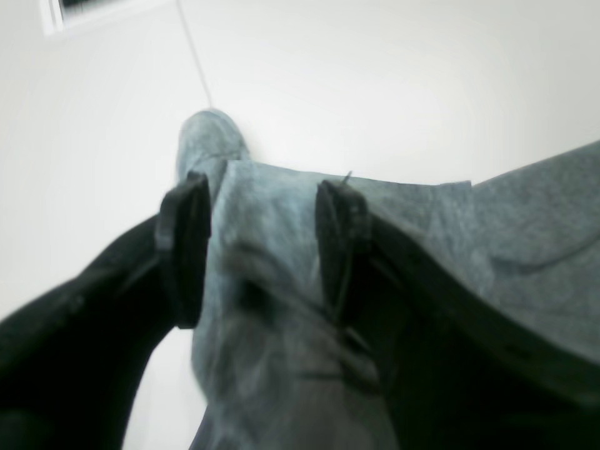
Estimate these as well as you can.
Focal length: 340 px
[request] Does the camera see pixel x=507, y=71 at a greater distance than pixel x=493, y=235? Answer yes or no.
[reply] Yes.
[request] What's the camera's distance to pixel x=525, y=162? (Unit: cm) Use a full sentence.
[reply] In this image, the depth of pixel x=525, y=162 is roughly 26.2 cm.
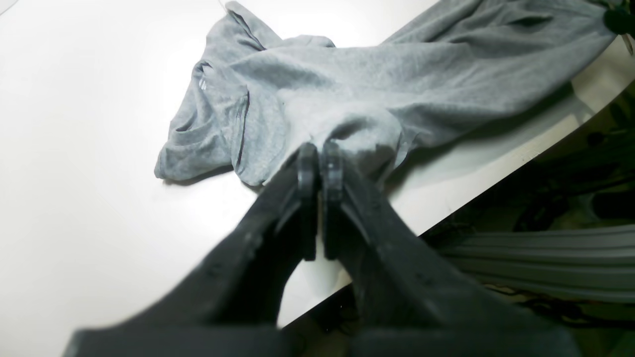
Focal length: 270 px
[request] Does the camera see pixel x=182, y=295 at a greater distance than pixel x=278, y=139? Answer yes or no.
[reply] No.
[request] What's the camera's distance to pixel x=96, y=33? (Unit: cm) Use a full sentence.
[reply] In this image, the depth of pixel x=96, y=33 is roughly 34.5 cm.
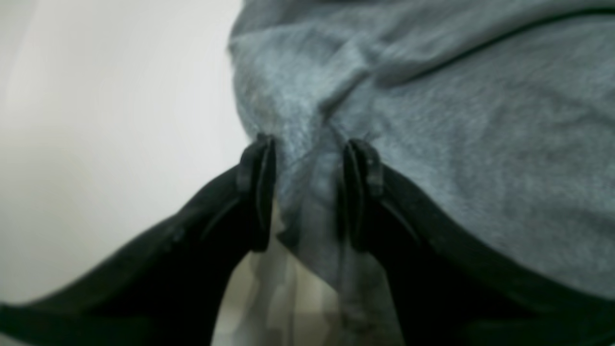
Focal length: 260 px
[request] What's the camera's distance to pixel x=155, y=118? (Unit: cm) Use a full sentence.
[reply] In this image, the depth of pixel x=155, y=118 is roughly 18.0 cm.
